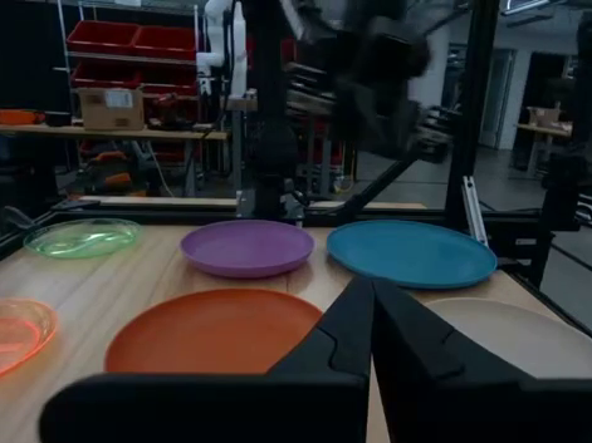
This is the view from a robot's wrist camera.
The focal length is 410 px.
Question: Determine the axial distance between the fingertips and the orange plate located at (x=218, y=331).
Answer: 270 millimeters.

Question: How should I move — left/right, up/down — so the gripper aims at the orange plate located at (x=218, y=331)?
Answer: Left 140 millimeters and down 192 millimeters.

